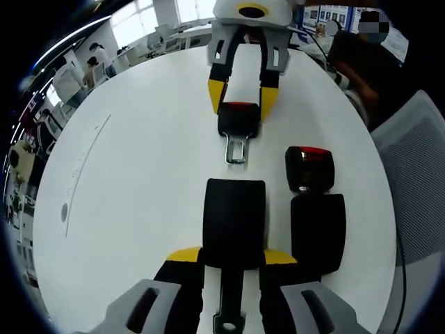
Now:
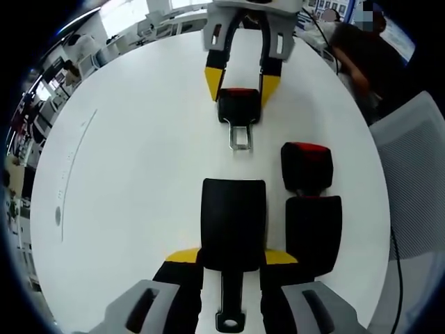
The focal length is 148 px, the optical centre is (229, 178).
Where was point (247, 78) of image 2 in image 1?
[252, 90]
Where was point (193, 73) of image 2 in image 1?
[201, 85]
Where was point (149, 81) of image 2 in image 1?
[158, 92]
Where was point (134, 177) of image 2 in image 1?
[142, 179]
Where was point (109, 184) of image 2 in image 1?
[117, 186]
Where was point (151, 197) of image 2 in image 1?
[158, 198]
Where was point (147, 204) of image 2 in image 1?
[154, 205]
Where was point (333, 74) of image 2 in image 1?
[333, 83]
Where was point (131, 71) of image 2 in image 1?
[140, 82]
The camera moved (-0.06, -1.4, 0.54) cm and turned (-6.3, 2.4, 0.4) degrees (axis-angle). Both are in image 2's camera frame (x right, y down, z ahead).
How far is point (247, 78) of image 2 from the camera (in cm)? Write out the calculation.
Same point in image 1: (252, 90)
Lens distortion: too large to triangulate
Depth by eye ≈ 20.1 cm
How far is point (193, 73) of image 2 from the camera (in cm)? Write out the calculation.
Same point in image 1: (201, 85)
Lens distortion: too large to triangulate
Depth by eye ≈ 21.1 cm
